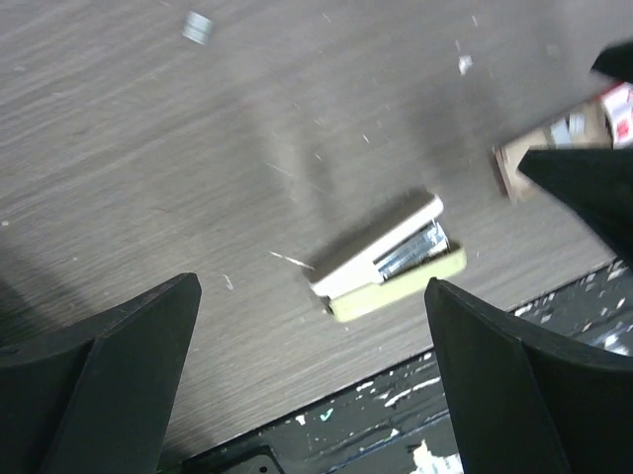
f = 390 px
Give the depth of the spot at column 361, row 234 relative to the camera.
27.9 centimeters
How far do you reckon the spot at column 430, row 212 is from the spot at column 111, row 339?
21.1 centimeters
More than 50 centimeters between the camera and the spot at column 59, row 220?
no
What's the depth to the spot at column 430, row 212?
25.4 centimeters
Does the spot at column 111, row 339 sit beyond the 5.4 centimeters mark from the camera?
yes
Tell me how far into the scene the spot at column 102, row 163 sits, measured from the camera.
24.3 centimeters
Camera-to-spot at column 224, row 247 range?
26.7 centimeters
